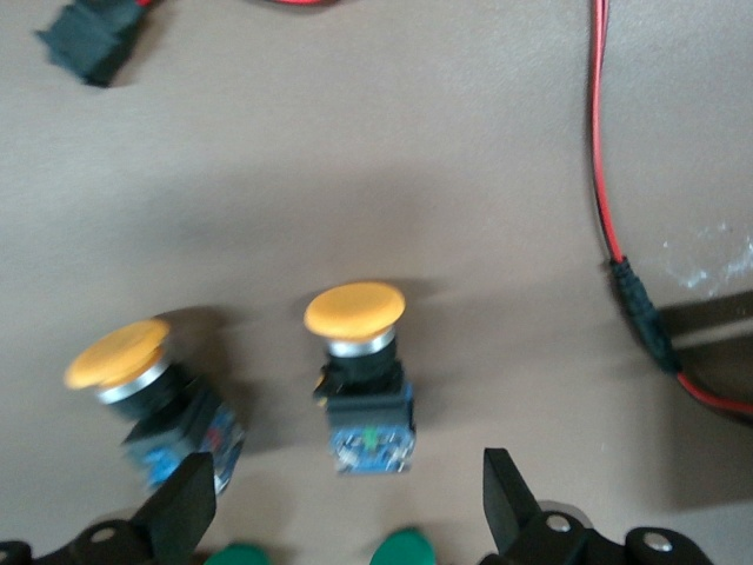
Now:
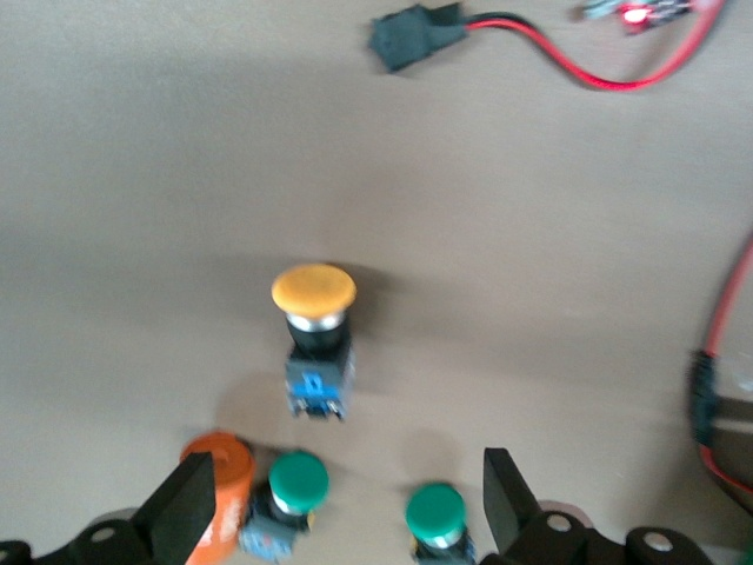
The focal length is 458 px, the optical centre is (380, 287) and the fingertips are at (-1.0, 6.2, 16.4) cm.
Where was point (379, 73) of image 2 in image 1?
[91, 90]
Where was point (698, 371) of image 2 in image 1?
[619, 285]
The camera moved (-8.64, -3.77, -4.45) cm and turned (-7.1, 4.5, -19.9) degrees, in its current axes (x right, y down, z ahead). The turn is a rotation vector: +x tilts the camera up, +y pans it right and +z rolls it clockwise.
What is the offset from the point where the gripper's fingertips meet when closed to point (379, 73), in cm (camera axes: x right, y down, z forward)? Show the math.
Same point in image 1: (91, 90)
Lens distortion: small
With the camera's turn undone = (91, 90) rotated by (7.1, -4.5, 19.9) degrees = (121, -101)
Parallax in x = 121 - 379 = -258 px
Pixels from centre = 121 - 380 = -259 px
Depth = (focal length · move right - pixels from centre · move ahead) / parallax = (458 · (-8.64) - (-259) · (-4.45)) / (-258) = (-3957.12 - 1152.55) / (-258) = -5109.67 / (-258) = 19.8 cm
Right of the camera = (x - centre x) · depth / focal length = (379 - 380) · 19.8 / 458 = 0.0 cm
Down from the camera = (y - centre y) · depth / focal length = (73 - 287) · 19.8 / 458 = -9.3 cm
Offset = (right, down, depth) - fingertips = (0.0, -9.3, 19.8) - (-1.0, 6.2, 16.4) = (1.0, -15.5, 3.4) cm
Between the fingers? no
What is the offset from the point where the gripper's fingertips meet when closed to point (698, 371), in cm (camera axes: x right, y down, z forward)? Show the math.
Same point in image 1: (619, 285)
Lens distortion: small
With the camera's turn undone = (619, 285) rotated by (7.1, -4.5, 19.9) degrees = (572, 303)
Parallax in x = 572 - 698 = -126 px
Pixels from centre = 572 - 380 = 192 px
Depth = (focal length · move right - pixels from centre · move ahead) / parallax = (458 · (-8.64) - 192 · (-4.45)) / (-126) = (-3957.12 - (-854.4)) / (-126) = -3102.72 / (-126) = 24.6 cm
Right of the camera ≈ 17.3 cm
Down from the camera ≈ 4.6 cm
Offset = (right, down, depth) - fingertips = (17.3, 4.6, 24.6) - (-1.0, 6.2, 16.4) = (18.3, -1.6, 8.2) cm
Between the fingers? no
